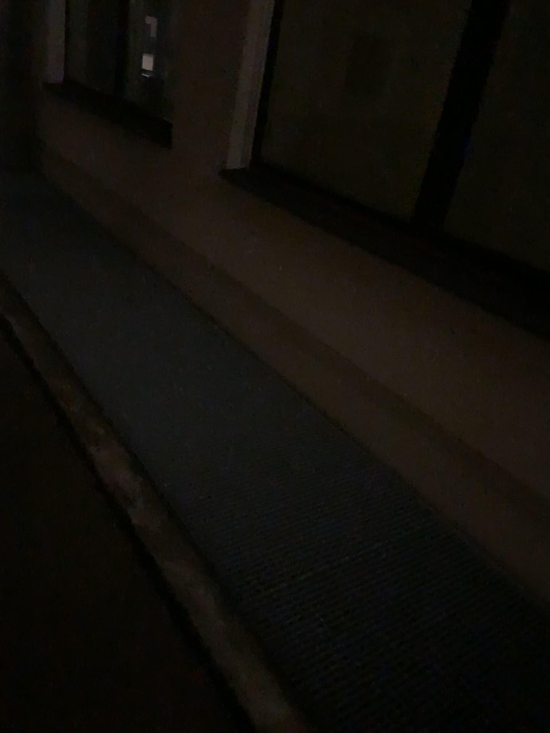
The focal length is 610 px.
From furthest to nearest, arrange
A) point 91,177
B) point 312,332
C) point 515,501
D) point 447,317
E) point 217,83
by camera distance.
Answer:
point 91,177 > point 217,83 > point 312,332 > point 447,317 > point 515,501

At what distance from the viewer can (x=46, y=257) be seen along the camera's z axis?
3.92 metres

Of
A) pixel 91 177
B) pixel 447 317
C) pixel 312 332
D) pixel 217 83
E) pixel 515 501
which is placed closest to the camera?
pixel 515 501

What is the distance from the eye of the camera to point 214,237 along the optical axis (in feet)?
11.3

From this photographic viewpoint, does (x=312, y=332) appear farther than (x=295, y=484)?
Yes

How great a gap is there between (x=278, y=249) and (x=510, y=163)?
1.10m

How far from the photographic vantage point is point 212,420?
101 inches

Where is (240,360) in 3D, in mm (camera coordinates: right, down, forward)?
(-169, 11, 3080)

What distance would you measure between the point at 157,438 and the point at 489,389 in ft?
4.10

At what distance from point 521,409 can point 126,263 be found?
2875 millimetres

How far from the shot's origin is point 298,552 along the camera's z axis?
77.0 inches

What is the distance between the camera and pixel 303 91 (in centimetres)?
332

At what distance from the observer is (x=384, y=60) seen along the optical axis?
2988mm

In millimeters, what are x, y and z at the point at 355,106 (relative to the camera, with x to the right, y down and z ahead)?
(425, -1322, 3182)

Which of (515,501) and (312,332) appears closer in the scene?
(515,501)

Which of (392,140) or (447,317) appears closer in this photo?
(447,317)

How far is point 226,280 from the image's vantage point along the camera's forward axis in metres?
3.42

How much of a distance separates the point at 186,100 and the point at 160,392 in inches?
70.7

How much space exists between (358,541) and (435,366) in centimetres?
70

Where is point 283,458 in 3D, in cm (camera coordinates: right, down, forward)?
(4, 39, 241)

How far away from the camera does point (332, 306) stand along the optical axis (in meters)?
2.70

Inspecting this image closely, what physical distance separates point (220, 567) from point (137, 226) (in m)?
3.05

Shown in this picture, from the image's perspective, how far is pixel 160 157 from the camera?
3928 mm
